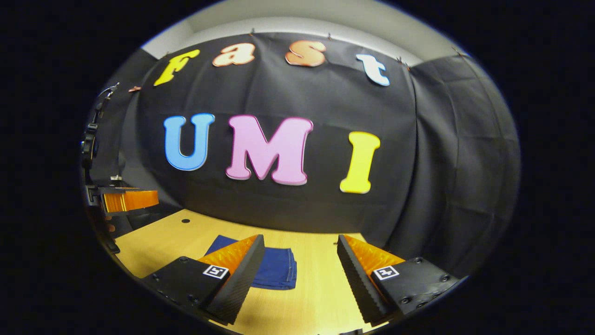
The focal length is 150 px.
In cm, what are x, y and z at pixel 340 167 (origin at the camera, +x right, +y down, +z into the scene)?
(18.4, -2.0, 64.1)

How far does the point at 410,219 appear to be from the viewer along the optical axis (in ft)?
1.985

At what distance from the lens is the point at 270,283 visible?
33.6 centimetres

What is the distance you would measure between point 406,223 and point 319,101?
0.854 m

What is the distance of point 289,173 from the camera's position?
0.635 m

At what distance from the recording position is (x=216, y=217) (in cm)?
72.0

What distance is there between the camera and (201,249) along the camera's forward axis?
17.43 inches

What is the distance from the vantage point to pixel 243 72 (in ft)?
1.827

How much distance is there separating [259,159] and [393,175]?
0.667m

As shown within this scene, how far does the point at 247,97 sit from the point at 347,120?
1.556 ft

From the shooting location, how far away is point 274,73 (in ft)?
1.853

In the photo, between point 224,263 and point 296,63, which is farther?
point 296,63

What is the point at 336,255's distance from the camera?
54.5 centimetres

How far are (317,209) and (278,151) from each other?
351 mm

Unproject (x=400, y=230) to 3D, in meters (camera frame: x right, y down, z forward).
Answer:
(0.587, 0.387, 0.645)

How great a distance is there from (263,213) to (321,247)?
0.337m

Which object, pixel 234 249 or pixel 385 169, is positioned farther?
pixel 385 169

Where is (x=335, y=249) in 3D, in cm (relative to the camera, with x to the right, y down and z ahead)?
(17.6, 41.6, 59.7)

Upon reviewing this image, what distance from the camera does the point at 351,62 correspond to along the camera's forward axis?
1.849 ft

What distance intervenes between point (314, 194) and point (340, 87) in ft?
1.950
